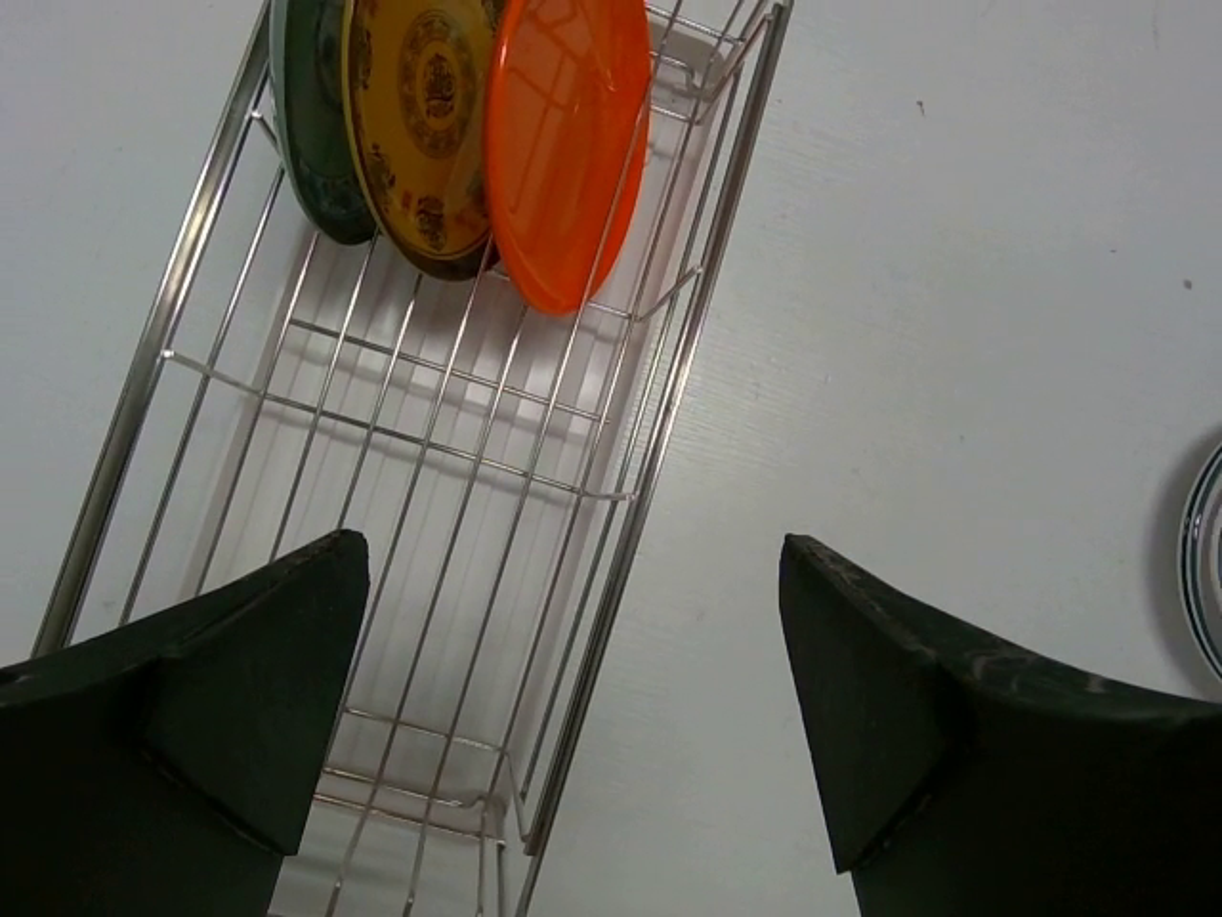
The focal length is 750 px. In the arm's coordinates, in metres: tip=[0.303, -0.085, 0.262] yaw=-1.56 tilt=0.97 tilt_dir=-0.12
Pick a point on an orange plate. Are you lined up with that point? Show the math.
Orange plate: pixel (569, 58)
Going straight down, the gripper lands at: (502, 534)
Error right in the image: about 0.020 m
Error up in the image: about 0.198 m
Image right, in the arm's axes = (cos(yaw), sin(yaw)) = (cos(-1.56), sin(-1.56)) = (0.011, -1.000)
Image up, in the arm's axes = (-sin(yaw), cos(yaw)) = (1.000, 0.011)
Move = error right * image right + error up * image up = 0.020 * (0.011, -1.000) + 0.198 * (1.000, 0.011) = (0.198, -0.018) m
Target = tip + move = (0.303, -0.085) + (0.198, -0.018) = (0.501, -0.103) m
Length of the move = sqrt(0.198^2 + (-0.018)^2) = 0.199 m
Lined up (within 0.02 m)? 0.199 >= 0.02, so no
